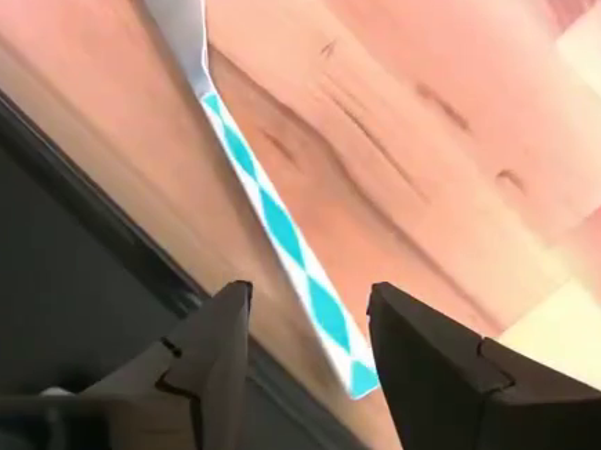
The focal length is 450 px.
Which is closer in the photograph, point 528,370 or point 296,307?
point 528,370

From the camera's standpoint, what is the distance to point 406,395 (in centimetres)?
8.5

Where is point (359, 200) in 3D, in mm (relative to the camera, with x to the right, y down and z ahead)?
(21, -9, 165)

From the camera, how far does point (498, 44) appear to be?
15.5 centimetres

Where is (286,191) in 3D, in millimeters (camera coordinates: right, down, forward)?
(-5, -12, 164)

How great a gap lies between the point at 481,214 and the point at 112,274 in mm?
141

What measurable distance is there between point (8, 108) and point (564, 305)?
0.694ft

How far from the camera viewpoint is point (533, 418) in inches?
2.01

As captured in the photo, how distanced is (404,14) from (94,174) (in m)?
0.12

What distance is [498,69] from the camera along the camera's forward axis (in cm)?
15.6

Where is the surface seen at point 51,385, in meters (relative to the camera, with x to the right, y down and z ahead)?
(-0.104, 0.068, 0.180)

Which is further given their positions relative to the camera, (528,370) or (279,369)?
(279,369)

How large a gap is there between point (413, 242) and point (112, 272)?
116 millimetres

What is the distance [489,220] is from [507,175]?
0.02 meters

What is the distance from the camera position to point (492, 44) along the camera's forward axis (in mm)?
155

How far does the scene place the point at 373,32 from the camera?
0.506 feet

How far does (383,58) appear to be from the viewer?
0.16 m

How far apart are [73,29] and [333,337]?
14.5cm

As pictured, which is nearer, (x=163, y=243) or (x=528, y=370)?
(x=528, y=370)

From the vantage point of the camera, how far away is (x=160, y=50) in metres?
0.16

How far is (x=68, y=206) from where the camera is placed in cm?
16.7
